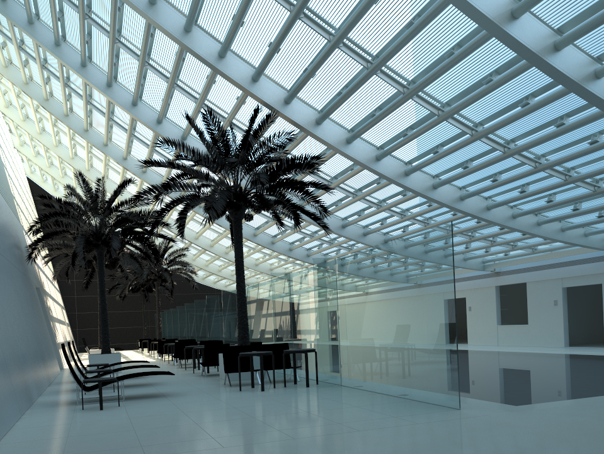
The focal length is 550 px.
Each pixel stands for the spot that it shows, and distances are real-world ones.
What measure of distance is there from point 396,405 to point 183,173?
29.9ft

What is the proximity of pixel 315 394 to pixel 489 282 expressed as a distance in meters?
16.8

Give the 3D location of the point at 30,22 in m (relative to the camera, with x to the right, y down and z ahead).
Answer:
(-8.63, -6.37, 18.86)

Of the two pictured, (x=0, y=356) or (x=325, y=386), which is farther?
(x=325, y=386)

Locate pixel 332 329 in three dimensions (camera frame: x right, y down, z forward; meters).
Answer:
(0.62, 2.09, 11.14)

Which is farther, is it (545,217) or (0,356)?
(545,217)

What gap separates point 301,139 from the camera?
16.2 m

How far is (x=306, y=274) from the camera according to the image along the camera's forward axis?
13.0 m

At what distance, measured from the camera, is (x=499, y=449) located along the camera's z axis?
16.4 feet

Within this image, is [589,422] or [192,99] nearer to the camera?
[589,422]

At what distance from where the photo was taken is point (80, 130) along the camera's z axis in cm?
2476

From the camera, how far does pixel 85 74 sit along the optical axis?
19.2 m

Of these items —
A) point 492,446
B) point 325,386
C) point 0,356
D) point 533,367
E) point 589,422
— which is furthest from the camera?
point 533,367

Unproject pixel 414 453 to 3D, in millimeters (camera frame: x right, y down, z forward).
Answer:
(1088, 2158, 5023)

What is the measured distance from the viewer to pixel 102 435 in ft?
21.7

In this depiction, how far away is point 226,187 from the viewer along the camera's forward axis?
13.3m

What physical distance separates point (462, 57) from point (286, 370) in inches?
311

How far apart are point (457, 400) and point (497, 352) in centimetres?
1373

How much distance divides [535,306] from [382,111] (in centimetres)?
1264

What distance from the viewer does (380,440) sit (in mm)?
5645

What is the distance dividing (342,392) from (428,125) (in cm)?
666

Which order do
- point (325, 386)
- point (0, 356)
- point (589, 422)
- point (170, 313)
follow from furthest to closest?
point (170, 313) → point (325, 386) → point (0, 356) → point (589, 422)

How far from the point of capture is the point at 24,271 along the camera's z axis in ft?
55.9
